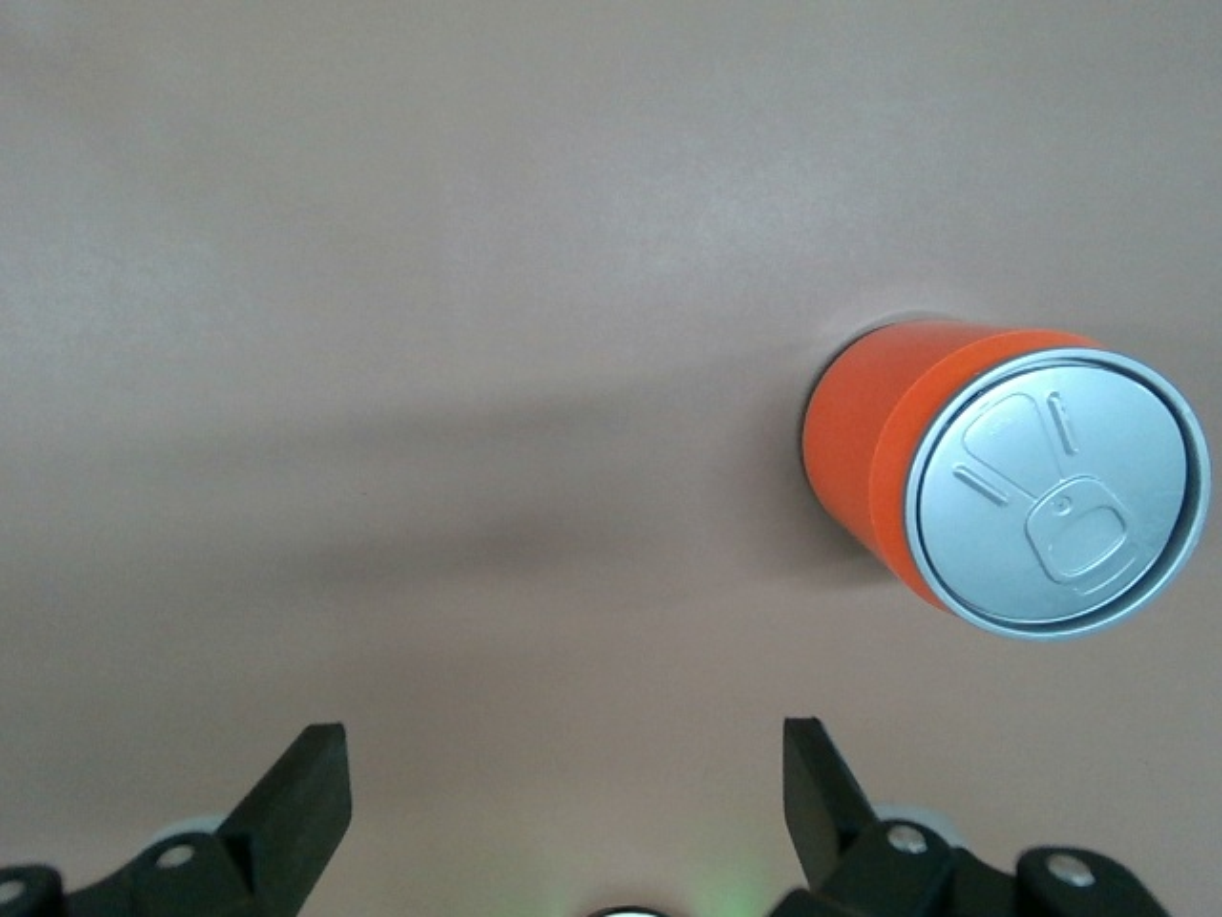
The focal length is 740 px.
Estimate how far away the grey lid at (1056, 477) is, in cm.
42.0
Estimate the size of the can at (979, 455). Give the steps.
Real span ≈ 25.1 cm
Edges: (819, 379), (1188, 556)
Span in the image = √((1188 - 819)² + (556 - 379)²) = 409 px
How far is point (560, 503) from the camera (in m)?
0.614
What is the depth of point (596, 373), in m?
0.590
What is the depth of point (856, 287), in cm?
57.2
